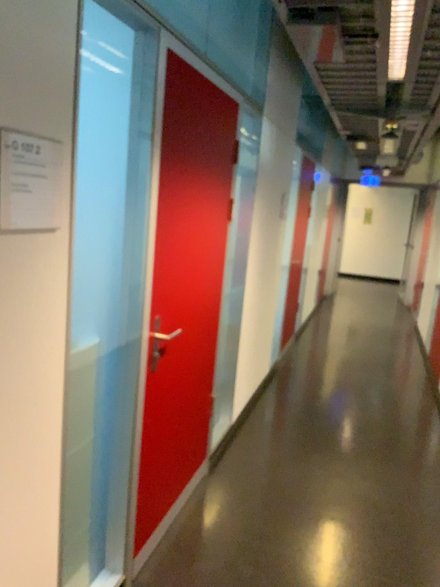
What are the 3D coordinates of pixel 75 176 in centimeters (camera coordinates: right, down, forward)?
(-41, -32, 142)

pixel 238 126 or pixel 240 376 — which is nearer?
pixel 238 126

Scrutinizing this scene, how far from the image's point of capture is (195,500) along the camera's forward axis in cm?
264

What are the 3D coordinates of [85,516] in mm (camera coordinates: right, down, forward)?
(-496, 844, 1824)

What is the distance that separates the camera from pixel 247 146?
293 cm

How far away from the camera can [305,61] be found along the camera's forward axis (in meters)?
2.21

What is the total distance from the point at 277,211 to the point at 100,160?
2375 mm

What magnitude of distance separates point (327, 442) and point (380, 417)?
744 mm

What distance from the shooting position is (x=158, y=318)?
199 cm

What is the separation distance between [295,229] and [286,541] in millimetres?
3123

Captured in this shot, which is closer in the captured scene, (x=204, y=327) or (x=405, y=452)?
(x=204, y=327)

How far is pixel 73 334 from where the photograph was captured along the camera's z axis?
158cm

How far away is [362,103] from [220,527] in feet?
8.75

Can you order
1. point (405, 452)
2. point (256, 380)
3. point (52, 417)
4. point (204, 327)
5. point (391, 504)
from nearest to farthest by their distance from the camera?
point (52, 417) → point (204, 327) → point (391, 504) → point (405, 452) → point (256, 380)

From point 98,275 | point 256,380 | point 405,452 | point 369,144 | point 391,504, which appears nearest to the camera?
point 98,275

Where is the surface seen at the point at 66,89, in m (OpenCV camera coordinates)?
(-0.38, -0.49, 1.22)

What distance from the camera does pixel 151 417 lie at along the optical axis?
206cm

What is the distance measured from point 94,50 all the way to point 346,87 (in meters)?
1.77

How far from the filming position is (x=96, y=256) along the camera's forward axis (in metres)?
1.65

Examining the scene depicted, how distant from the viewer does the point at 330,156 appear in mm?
4996

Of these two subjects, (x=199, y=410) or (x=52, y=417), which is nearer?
(x=52, y=417)

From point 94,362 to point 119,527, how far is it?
2.49 ft

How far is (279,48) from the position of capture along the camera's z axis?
327cm
